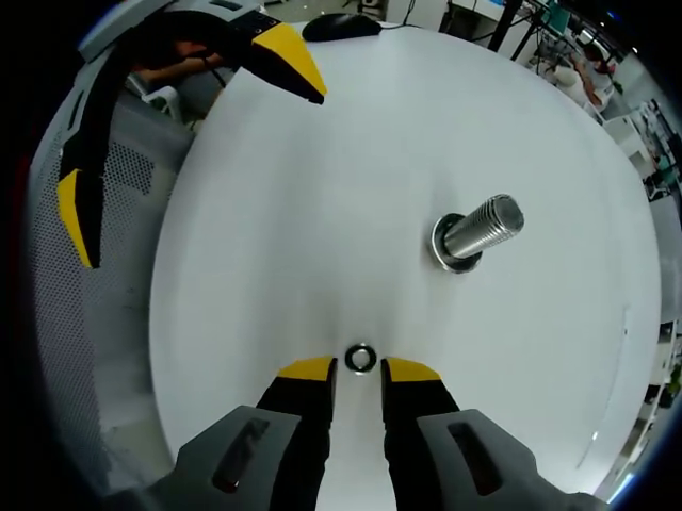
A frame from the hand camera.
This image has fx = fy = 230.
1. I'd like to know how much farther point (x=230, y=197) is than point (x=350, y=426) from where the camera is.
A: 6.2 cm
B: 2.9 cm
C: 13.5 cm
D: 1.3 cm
B
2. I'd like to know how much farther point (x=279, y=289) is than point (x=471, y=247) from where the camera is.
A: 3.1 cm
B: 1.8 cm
A
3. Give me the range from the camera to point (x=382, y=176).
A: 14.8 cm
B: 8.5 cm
A
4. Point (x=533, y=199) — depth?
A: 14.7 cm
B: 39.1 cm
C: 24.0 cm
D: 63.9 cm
A
